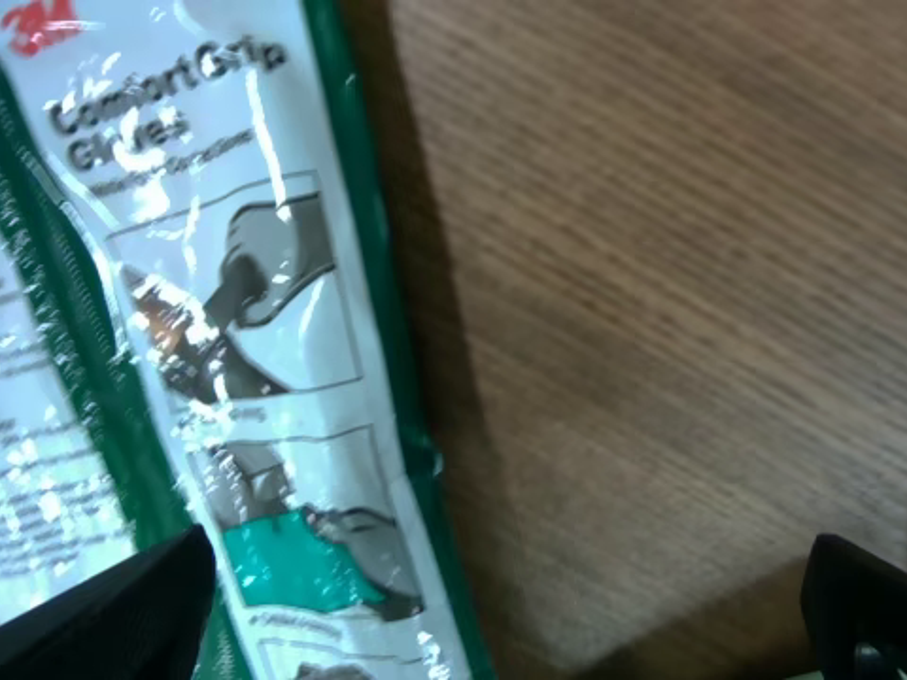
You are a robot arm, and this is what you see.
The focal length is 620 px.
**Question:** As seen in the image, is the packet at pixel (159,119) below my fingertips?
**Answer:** no

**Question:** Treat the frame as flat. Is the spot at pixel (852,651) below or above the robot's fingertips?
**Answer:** below

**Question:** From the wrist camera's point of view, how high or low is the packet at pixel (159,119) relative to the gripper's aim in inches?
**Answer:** 2.4 in up

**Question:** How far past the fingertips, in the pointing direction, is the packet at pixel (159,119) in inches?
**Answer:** 1.8 in

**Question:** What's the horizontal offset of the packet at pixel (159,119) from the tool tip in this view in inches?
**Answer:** 2.5 in to the left

